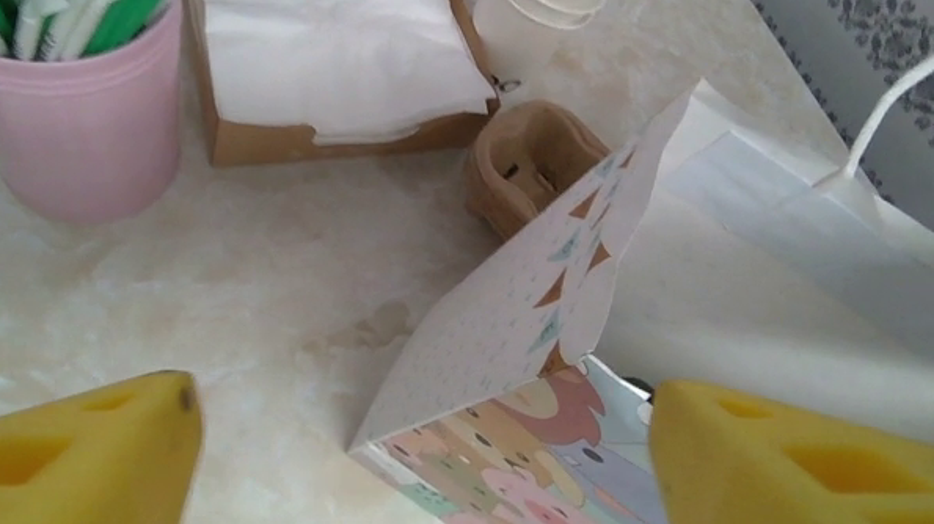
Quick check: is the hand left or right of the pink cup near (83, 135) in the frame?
Right
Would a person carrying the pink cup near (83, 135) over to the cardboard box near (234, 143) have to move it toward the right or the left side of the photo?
Right
